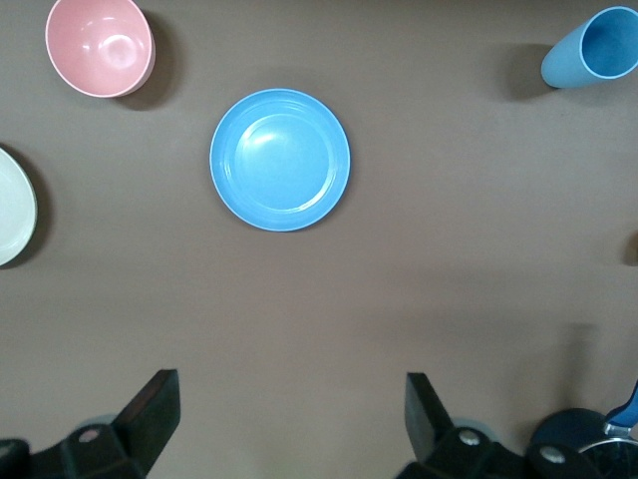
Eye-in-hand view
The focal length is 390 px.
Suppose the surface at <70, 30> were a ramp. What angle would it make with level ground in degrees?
Around 51°
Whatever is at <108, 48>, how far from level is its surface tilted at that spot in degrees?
Around 9°
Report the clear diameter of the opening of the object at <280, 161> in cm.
Around 19 cm
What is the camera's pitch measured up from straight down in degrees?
Around 9°
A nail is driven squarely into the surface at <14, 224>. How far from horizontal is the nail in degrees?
Around 87°
